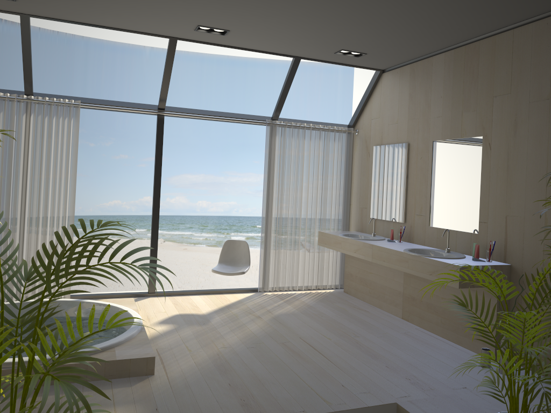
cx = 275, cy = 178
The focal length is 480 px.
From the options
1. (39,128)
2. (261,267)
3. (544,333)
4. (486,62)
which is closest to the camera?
(544,333)

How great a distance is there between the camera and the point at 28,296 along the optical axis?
4801 mm

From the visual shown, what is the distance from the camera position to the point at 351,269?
5.91m

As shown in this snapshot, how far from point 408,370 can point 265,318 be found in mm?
1596

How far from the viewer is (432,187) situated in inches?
189

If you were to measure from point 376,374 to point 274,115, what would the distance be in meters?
3.31

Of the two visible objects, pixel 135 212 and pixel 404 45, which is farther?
pixel 135 212

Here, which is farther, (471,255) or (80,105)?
(80,105)

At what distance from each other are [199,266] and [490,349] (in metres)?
12.7

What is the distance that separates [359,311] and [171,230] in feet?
36.9

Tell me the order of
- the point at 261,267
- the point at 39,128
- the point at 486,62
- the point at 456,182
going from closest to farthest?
1. the point at 486,62
2. the point at 456,182
3. the point at 39,128
4. the point at 261,267

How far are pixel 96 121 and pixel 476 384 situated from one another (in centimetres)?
1370

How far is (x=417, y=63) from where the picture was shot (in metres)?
5.11

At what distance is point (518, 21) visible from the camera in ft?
12.7

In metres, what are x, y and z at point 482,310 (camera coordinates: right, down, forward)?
(1.11, 0.71, 2.55)

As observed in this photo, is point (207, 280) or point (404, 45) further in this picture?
point (207, 280)

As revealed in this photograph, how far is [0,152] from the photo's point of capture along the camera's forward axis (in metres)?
4.74

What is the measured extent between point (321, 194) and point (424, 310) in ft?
6.39

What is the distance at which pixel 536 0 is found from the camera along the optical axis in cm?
344

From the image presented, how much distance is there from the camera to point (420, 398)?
10.1 ft

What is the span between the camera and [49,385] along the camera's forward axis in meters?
1.39

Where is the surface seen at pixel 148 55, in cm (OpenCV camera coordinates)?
(-409, -395, 1531)

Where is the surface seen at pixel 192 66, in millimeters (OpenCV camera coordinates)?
(-2741, -3679, 15703)
